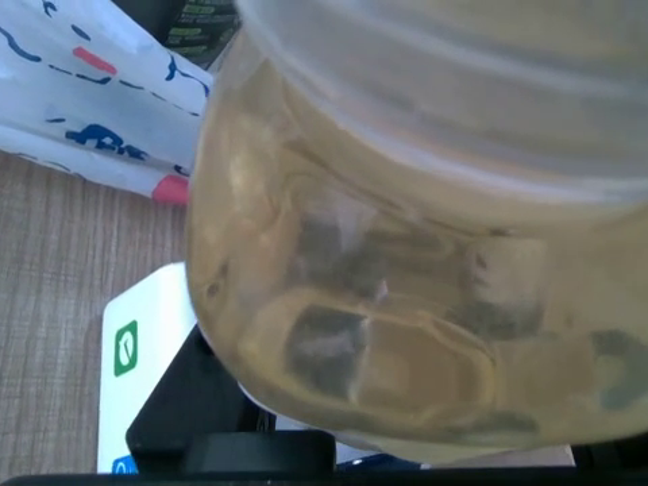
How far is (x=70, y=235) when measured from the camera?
204mm

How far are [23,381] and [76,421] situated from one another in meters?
0.024

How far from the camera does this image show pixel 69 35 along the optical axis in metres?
0.150

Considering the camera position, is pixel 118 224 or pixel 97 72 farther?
pixel 118 224

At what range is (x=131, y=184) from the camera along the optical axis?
204 mm

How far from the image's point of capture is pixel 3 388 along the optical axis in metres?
0.164

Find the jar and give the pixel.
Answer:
[477,257]

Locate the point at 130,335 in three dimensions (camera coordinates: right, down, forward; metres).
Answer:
(-0.074, 0.036, 0.176)

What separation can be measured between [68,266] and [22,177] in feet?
0.145

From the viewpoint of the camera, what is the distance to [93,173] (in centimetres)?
19.6

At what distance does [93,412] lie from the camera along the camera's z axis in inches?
7.02

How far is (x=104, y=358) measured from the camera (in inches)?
7.20

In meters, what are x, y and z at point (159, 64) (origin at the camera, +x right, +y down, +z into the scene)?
(-0.053, -0.058, 0.148)

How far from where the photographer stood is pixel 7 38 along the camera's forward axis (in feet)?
0.510

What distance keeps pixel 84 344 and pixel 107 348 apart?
1.2 centimetres

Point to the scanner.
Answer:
(151, 371)

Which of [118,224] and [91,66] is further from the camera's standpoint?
[118,224]
